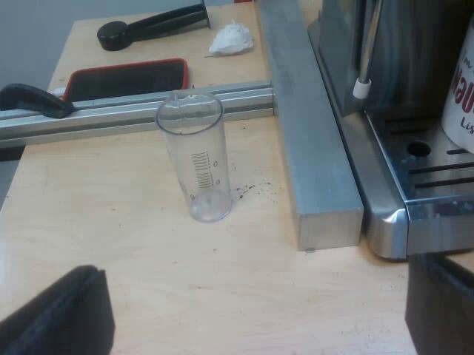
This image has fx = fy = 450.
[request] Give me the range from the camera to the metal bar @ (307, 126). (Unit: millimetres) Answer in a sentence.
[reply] Along the camera's viewing axis, the metal bar @ (307, 126) is 411 millimetres out.
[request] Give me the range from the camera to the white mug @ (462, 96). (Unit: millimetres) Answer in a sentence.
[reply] Along the camera's viewing axis, the white mug @ (462, 96) is 346 millimetres out.
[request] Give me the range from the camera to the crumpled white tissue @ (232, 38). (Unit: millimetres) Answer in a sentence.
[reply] Along the camera's viewing axis, the crumpled white tissue @ (232, 38) is 578 millimetres out.
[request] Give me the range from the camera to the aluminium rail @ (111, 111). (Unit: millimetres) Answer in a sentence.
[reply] Along the camera's viewing axis, the aluminium rail @ (111, 111) is 490 millimetres out.
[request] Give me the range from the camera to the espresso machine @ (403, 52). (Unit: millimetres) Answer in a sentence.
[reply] Along the camera's viewing axis, the espresso machine @ (403, 52) is 371 millimetres out.
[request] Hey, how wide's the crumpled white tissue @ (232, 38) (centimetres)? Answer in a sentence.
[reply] The true width of the crumpled white tissue @ (232, 38) is 5.3 centimetres.
